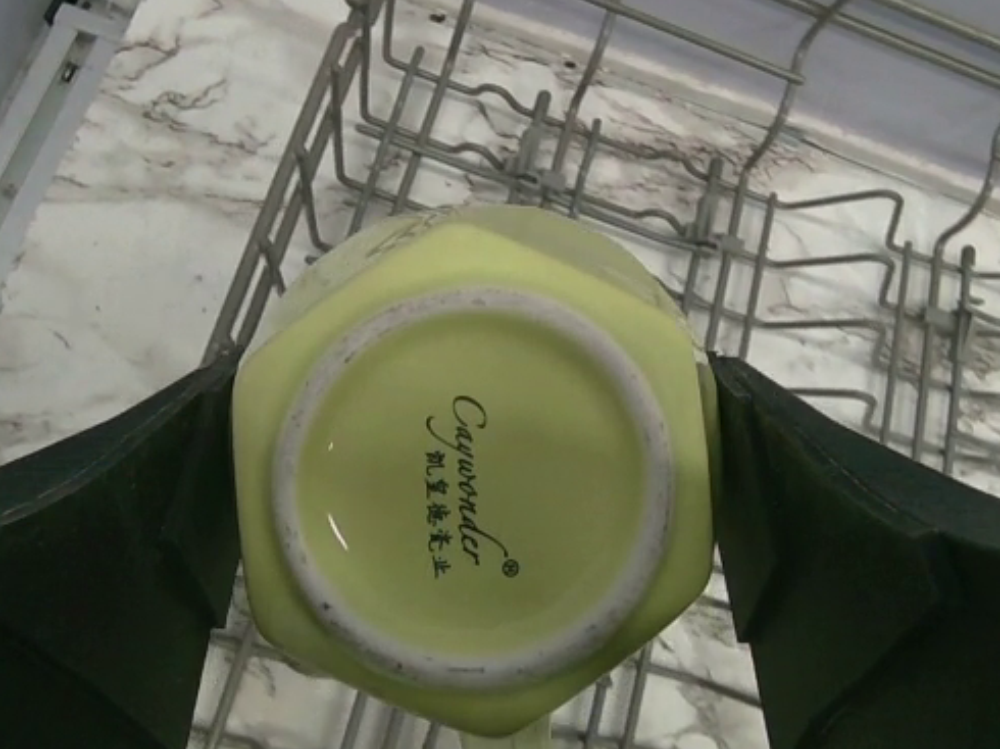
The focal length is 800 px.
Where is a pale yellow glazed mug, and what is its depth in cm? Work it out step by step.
Position in the image: (474, 396)
Edge pixels: (237, 480), (709, 480)
Apparent size = 709 - 237 = 472 px
Actual size ≈ 6.1 cm
Depth = focal length · actual size / apparent size = 800 · 6.1 / 472 = 10.3 cm
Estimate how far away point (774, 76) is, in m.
0.364
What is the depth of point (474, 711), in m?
0.098
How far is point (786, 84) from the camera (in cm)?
36.7
